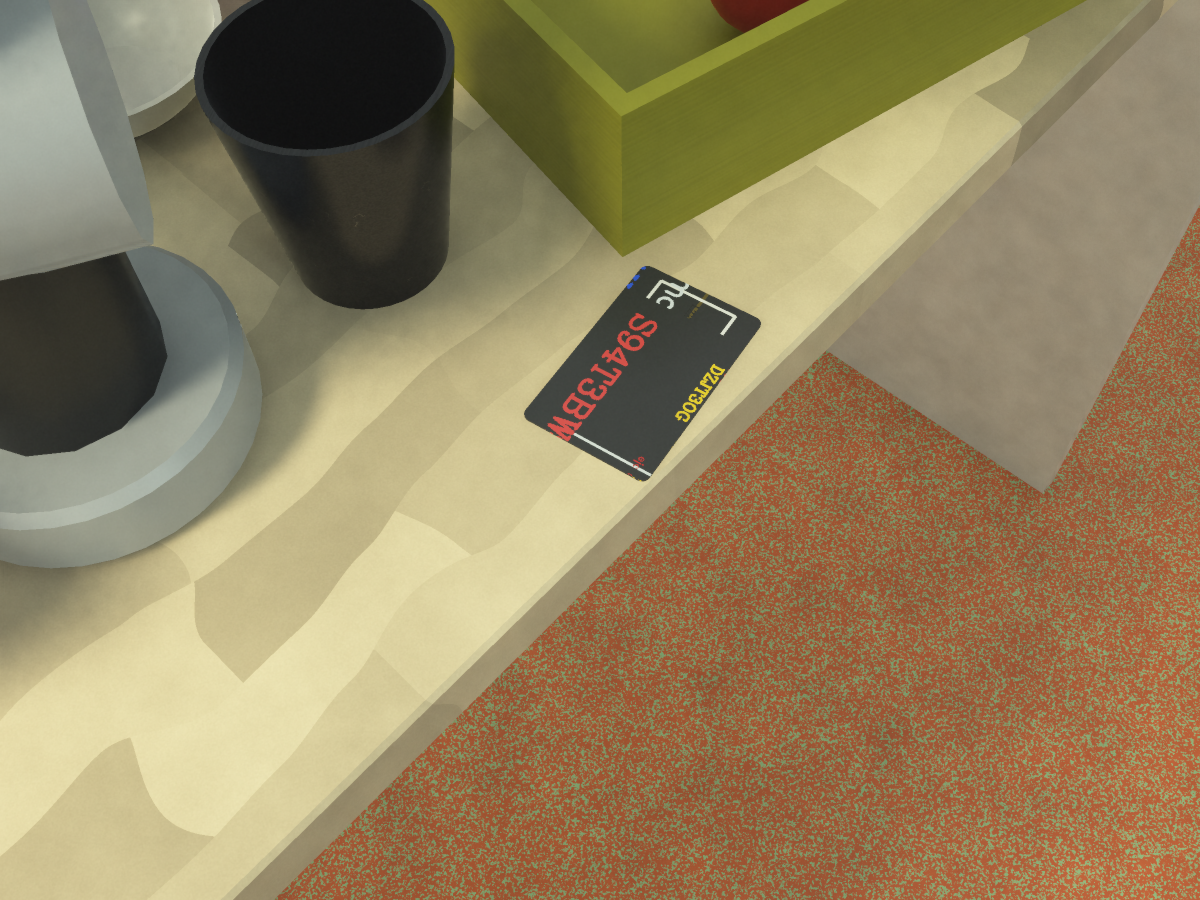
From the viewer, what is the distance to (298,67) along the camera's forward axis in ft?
1.602

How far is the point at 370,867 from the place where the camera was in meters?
1.187

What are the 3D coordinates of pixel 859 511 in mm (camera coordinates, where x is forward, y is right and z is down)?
(1374, 272, 65)

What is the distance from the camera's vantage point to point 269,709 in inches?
16.67

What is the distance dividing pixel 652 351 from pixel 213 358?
16.0cm

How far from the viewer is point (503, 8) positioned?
49.7 cm

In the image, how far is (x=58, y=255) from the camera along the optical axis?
35.7 centimetres

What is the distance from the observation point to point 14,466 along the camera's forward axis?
0.433 meters

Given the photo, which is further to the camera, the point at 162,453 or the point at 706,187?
the point at 706,187

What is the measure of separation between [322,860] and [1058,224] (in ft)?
2.825

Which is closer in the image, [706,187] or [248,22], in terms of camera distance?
[248,22]

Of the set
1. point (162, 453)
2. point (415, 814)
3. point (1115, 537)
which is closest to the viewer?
point (162, 453)

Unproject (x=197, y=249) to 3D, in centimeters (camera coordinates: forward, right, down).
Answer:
(52.9, -16.3, -8.1)

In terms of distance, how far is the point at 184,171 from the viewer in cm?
55.2

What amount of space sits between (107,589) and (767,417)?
3.464 feet

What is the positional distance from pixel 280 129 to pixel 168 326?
0.298 ft

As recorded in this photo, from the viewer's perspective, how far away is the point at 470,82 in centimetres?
56.6
